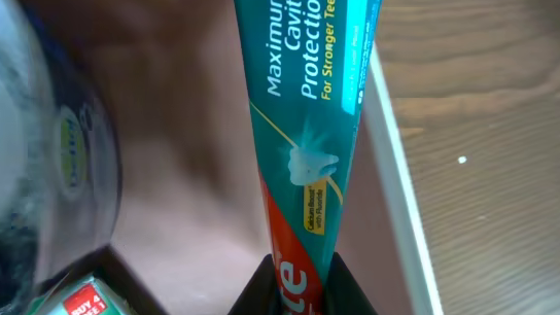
Input: Are the camera and the spot at pixel (110, 295) separated by more than 20 cm? Yes or no?
Output: no
Input: Estimate the distance that separates the spot at pixel (540, 187) and the toothpaste tube at (307, 120). Answer in a sentence.
Output: I get 27.8 cm.
Input: Range to the spot at pixel (132, 71)? Tell me briefly.
Output: About 16.9 cm.
Input: Farther one, the spot at pixel (540, 187) or the toothpaste tube at (307, 120)? Answer in a sentence.
Output: The spot at pixel (540, 187) is further away.
Input: Could you check if the spot at pixel (183, 61) is closer to the camera than 8.7 cm? Yes or no?
Output: no
